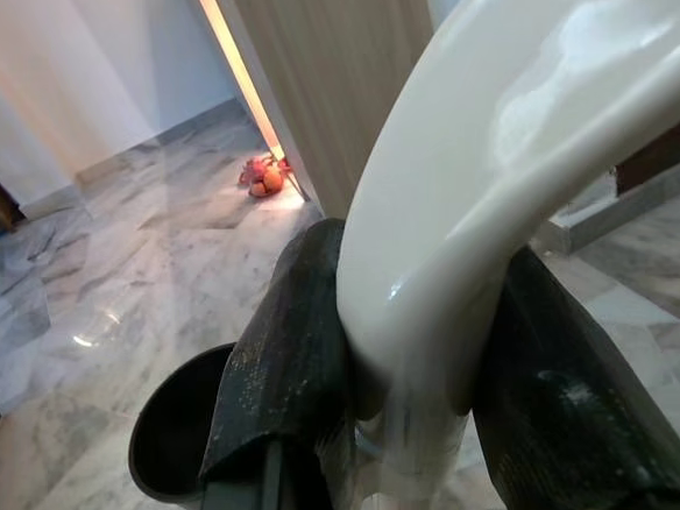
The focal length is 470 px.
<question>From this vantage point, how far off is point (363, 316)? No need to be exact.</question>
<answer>around 60 mm</answer>
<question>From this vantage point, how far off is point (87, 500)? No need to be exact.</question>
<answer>around 1063 mm</answer>
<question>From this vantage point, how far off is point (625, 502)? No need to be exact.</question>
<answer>around 67 mm</answer>
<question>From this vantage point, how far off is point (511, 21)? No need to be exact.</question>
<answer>around 71 mm</answer>
